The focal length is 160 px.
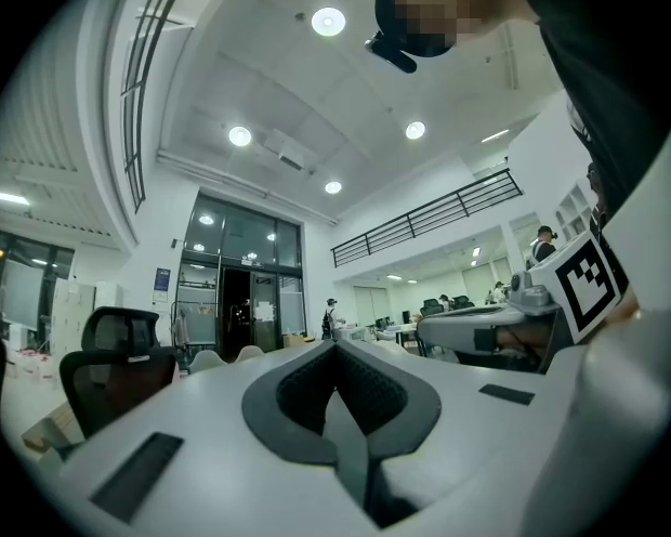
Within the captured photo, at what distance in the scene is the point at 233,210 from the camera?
14.358 feet

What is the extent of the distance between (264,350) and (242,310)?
49.96 inches

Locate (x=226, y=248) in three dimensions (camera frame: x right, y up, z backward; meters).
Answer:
(-3.030, 0.542, -4.020)

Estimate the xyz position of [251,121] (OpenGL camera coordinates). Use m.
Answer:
(-2.294, 4.016, -3.203)

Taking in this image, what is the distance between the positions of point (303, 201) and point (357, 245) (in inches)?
109.89

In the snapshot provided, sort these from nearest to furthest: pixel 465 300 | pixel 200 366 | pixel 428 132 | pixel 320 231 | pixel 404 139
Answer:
pixel 200 366 < pixel 465 300 < pixel 428 132 < pixel 404 139 < pixel 320 231

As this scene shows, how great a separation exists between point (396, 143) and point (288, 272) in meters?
5.773

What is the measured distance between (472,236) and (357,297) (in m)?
5.174

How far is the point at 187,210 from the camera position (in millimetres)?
3085

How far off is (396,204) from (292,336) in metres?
5.274

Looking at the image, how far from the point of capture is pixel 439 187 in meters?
4.135

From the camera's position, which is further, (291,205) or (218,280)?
(291,205)

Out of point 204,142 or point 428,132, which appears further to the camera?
point 428,132

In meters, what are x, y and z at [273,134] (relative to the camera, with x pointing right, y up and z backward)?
(-1.598, 3.443, -3.303)

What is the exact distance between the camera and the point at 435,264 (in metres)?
5.852

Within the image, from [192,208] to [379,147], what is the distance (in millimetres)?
6013

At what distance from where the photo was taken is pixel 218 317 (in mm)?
3366

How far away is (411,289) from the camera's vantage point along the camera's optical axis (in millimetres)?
8986

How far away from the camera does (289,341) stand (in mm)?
4211

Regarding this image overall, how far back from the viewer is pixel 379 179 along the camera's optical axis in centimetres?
552.2

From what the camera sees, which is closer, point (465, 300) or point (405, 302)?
point (465, 300)

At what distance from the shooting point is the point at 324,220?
21.638ft

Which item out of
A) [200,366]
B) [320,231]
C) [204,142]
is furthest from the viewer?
[320,231]
